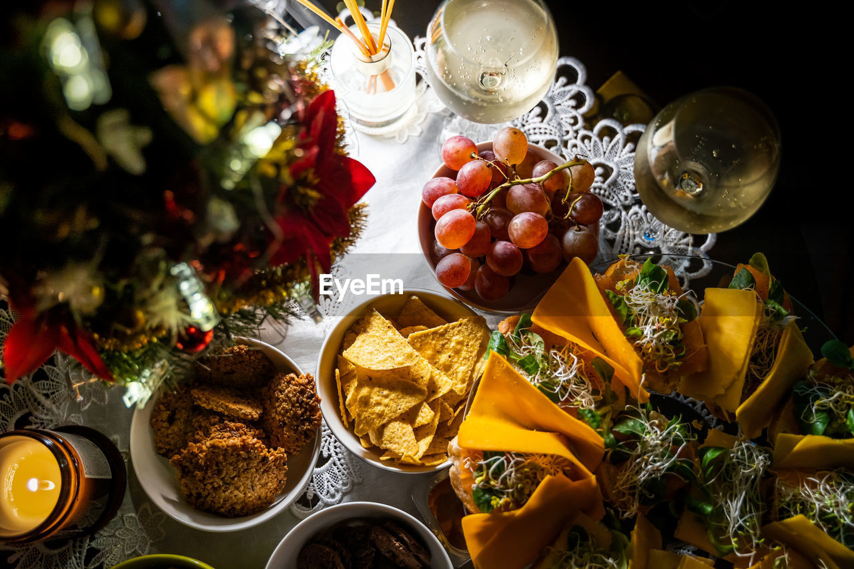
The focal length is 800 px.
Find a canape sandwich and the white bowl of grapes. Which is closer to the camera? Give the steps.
Canape sandwich: pixel (748, 349), depth ≈ 45.4 cm
White bowl of grapes: pixel (506, 221), depth ≈ 52.6 cm
Depths: 45.4 < 52.6
Answer: canape sandwich
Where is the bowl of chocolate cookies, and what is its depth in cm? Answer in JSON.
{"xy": [229, 438], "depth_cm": 51.1}
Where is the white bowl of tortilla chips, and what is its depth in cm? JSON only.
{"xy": [401, 377], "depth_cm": 53.9}
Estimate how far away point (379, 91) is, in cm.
56.7
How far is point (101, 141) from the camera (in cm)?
33.7
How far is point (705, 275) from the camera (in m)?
0.558
